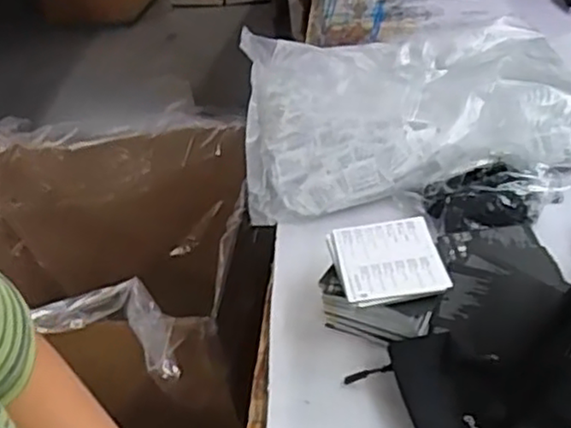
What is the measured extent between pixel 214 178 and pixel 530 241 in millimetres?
717

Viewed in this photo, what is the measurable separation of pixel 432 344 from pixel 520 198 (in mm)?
224

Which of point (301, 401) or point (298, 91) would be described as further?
point (298, 91)

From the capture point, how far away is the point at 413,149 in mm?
802

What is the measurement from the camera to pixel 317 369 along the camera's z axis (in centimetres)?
65.5

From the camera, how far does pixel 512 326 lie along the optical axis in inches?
25.00

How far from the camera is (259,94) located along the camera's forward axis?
3.155 feet

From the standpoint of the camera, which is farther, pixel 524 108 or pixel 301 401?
pixel 524 108

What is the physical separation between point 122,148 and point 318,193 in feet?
1.99

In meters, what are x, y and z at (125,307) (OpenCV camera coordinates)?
(-0.222, 0.129, 0.957)

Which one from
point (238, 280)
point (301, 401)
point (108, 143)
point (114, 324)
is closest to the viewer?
point (301, 401)

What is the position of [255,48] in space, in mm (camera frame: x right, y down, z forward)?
(-46, -252, 1033)

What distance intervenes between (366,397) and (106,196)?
0.85 meters

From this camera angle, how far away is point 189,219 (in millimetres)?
1355

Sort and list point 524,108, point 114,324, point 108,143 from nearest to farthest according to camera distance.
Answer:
point 524,108 < point 114,324 < point 108,143

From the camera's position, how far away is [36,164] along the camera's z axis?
1313mm

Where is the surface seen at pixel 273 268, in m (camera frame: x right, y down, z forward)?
(-0.013, 0.062, 0.781)

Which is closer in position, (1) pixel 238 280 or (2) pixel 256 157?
(2) pixel 256 157

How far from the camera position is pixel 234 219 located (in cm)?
109.2

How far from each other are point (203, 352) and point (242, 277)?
0.17 metres

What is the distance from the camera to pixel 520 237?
28.67 inches

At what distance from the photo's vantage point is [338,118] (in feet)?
2.79

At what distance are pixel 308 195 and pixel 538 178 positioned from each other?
0.26 metres
